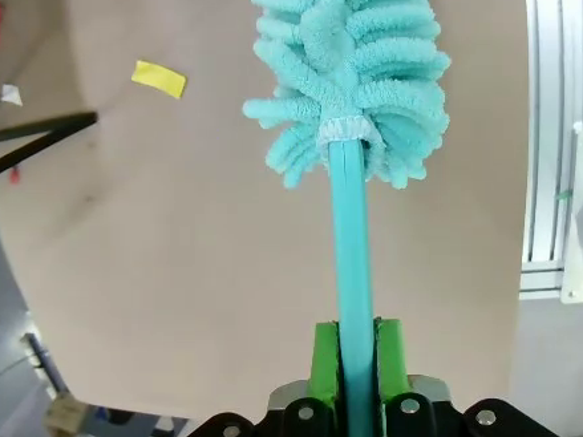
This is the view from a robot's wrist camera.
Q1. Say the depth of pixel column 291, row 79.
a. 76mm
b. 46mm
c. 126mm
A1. c

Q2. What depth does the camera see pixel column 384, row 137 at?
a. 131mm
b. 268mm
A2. a

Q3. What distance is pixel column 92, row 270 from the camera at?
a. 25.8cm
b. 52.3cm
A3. b

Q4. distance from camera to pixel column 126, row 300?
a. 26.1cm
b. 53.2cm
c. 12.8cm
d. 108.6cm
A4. b

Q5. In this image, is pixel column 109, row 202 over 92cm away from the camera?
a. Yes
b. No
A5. b

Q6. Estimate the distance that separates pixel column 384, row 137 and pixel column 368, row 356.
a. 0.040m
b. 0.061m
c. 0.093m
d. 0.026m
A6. b

